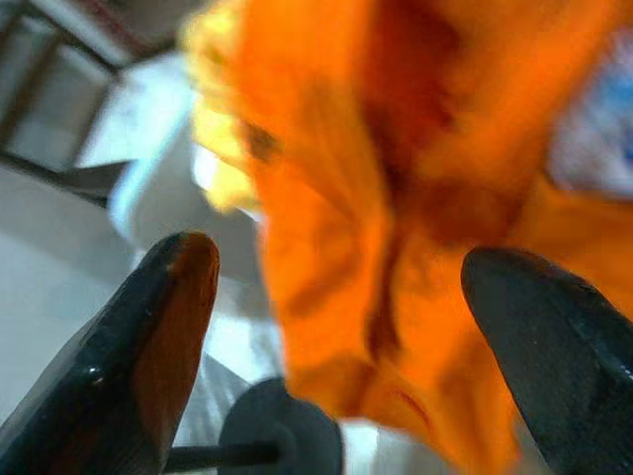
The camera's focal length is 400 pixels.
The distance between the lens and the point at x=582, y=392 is 0.063 metres.
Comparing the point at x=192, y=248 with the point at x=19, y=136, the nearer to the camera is the point at x=192, y=248.
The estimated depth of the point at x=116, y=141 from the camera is 0.851 metres.
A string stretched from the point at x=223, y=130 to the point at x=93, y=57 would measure 0.926 metres.
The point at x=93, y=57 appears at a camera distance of 0.984 metres.
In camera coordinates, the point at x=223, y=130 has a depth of 0.289 metres.
